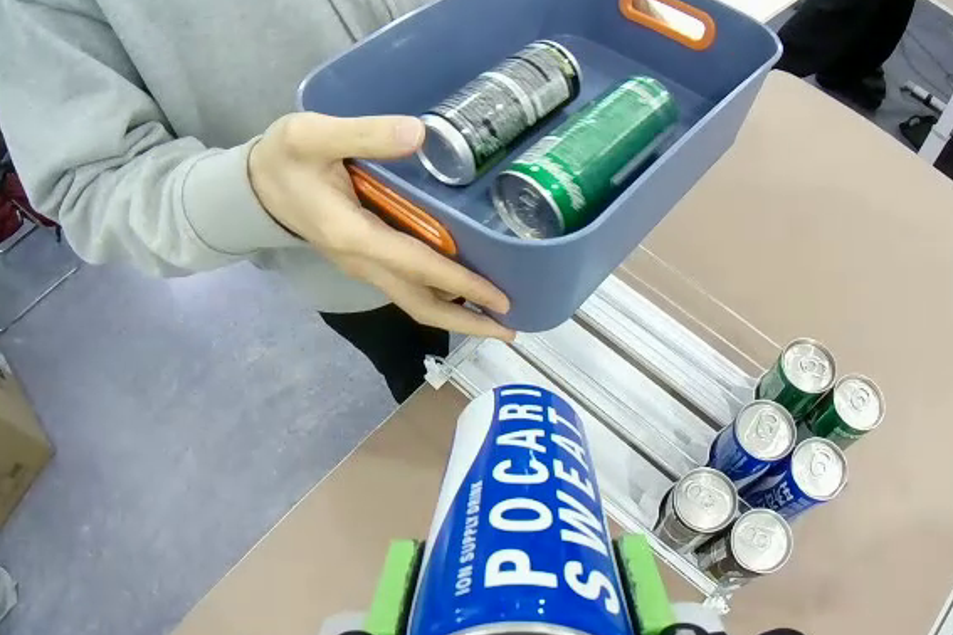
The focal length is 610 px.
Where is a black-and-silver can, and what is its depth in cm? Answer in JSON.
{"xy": [501, 106], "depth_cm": 34.4}
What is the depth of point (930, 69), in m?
2.256
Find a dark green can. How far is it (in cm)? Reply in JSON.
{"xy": [587, 153], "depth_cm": 32.0}
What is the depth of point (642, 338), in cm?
64.3
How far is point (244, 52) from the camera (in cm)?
38.5
